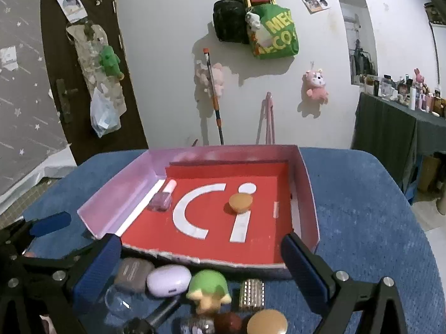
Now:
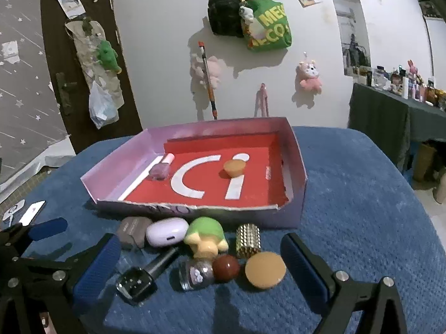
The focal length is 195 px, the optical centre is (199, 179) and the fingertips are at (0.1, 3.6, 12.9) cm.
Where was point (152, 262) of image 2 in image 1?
[153, 313]
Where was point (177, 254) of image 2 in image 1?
[179, 304]
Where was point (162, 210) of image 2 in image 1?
[164, 259]
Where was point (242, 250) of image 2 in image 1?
[245, 307]
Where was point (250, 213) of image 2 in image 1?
[256, 269]
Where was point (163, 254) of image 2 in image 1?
[165, 305]
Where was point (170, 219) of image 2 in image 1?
[173, 268]
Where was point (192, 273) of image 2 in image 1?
[194, 331]
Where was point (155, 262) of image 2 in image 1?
[157, 314]
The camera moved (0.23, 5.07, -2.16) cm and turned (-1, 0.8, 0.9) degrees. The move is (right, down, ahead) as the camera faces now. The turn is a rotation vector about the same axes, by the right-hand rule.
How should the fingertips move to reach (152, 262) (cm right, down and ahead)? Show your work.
Match in image 1: (153, 313)
Lens distortion: too large to triangulate
Estimated depth ≈ 19.0 cm
Right of the camera ≈ -5.1 cm
Down from the camera ≈ 8.9 cm
From the fingertips = (right, down, depth) − fingertips = (-5.1, 8.9, 19.0) − (0.1, 3.6, 12.9) = (-5.2, 5.3, 6.1) cm
Between the fingers? no
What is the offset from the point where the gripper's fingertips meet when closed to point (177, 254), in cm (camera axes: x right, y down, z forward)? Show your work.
Match in image 1: (179, 304)
Lens distortion: too large to triangulate
Estimated depth ≈ 20.3 cm
Right of the camera ≈ -2.5 cm
Down from the camera ≈ 8.3 cm
From the fingertips = (right, down, depth) − fingertips = (-2.5, 8.3, 20.3) − (0.1, 3.6, 12.9) = (-2.6, 4.7, 7.4) cm
Between the fingers? no
